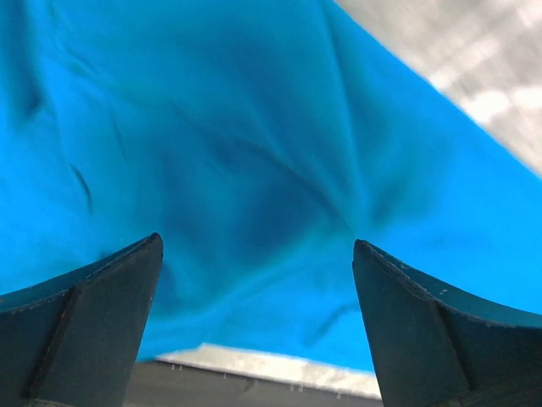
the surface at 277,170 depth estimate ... 0.154 meters
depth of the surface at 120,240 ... 0.169 meters
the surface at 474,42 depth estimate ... 0.127 meters
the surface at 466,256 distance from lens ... 0.215 meters
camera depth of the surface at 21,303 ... 0.074 meters
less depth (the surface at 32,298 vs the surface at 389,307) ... The surface at 32,298
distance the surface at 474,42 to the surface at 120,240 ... 0.181 meters
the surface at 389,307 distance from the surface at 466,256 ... 0.144 meters
